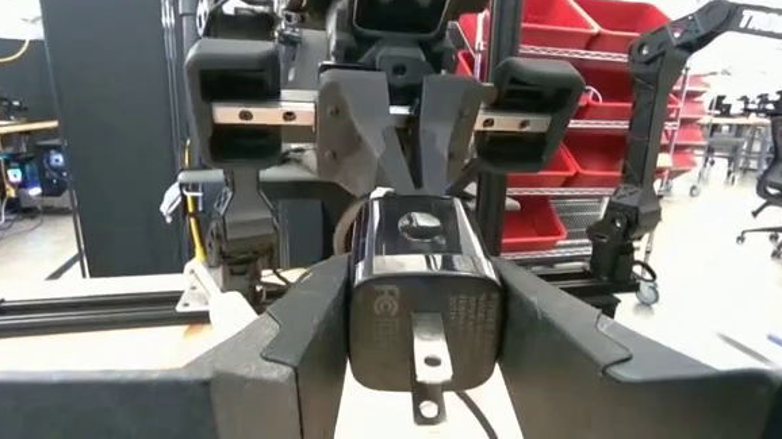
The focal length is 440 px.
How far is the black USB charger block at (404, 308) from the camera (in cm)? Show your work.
Real size ≈ 3.0 cm
Edge pixels: (349, 308), (501, 308)
Apparent size = 501 − 349 = 152 px
Distance = focal length × real size ÷ apparent size = 440 × 3.0 ÷ 152 = 8.7 cm
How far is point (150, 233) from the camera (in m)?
2.391
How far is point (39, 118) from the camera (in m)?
3.620
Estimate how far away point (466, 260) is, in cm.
8.9
